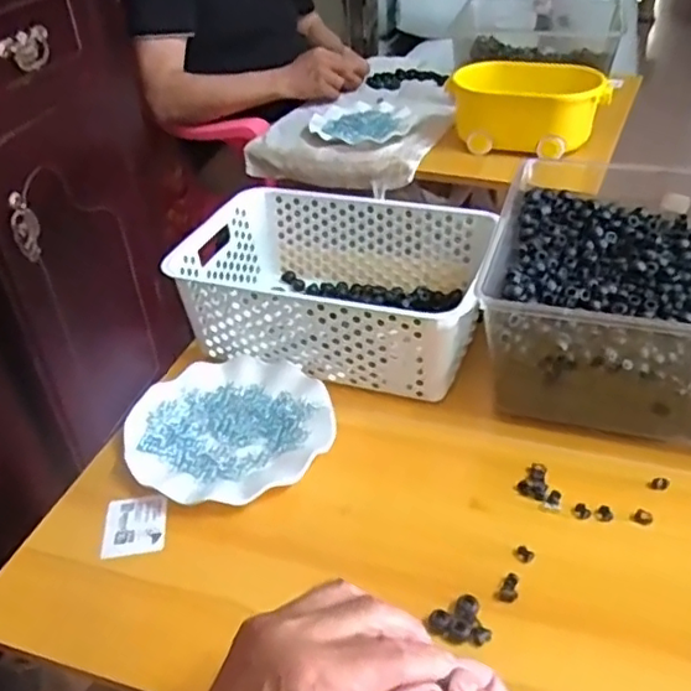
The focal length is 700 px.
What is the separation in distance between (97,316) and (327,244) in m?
0.436

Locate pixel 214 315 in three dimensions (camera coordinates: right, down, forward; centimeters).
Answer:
(-13.0, -3.0, 70.3)

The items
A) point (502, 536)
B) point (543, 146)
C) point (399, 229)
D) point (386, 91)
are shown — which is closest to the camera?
point (502, 536)

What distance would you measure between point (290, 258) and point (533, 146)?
0.470 metres

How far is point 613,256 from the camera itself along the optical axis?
2.310 feet

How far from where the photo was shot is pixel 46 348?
3.252ft

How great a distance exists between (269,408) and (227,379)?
0.062m

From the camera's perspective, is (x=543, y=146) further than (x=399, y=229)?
Yes

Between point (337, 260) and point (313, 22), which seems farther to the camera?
point (313, 22)

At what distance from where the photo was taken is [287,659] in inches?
12.53

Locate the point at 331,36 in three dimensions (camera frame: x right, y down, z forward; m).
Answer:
(-0.032, -0.684, 1.562)

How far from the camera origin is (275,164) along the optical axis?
1.197 meters

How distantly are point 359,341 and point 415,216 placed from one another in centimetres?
20.0

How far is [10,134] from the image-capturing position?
0.847 metres

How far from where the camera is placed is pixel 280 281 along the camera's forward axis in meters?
0.866

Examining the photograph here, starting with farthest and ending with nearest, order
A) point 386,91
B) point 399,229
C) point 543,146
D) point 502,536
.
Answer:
point 386,91
point 543,146
point 399,229
point 502,536

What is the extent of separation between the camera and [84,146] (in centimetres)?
98.7

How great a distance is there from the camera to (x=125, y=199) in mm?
1107

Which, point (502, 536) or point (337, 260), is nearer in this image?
point (502, 536)

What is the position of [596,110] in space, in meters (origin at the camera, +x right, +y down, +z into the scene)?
(0.389, -0.364, 1.095)

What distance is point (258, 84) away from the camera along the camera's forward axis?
1.303 metres

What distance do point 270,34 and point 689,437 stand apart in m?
1.156

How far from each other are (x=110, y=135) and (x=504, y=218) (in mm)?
646
